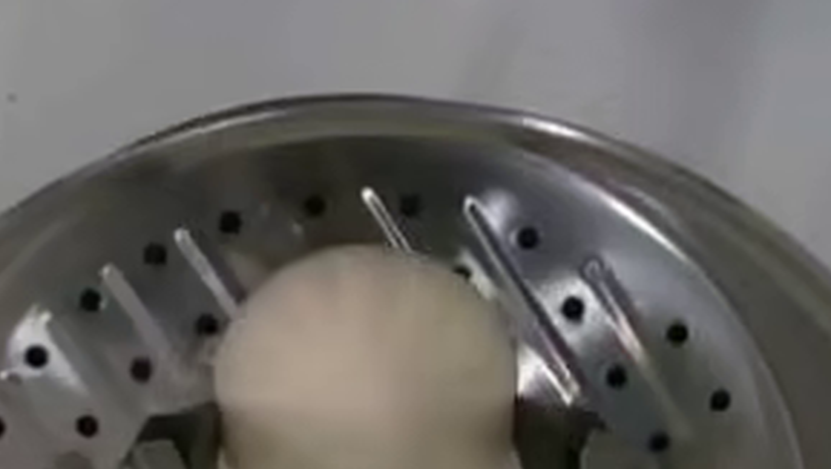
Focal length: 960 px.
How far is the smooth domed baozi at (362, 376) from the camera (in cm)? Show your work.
Real size ≈ 7.6 cm
Edge pixels: (215, 384), (513, 369)
Apparent size = √((513 - 215)² + (384 - 369)²) = 298 px
Depth = focal length · real size / apparent size = 960 · 7.6 / 298 = 24.5 cm
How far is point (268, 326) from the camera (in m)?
0.24
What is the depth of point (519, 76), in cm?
42.5
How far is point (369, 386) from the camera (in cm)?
23.4
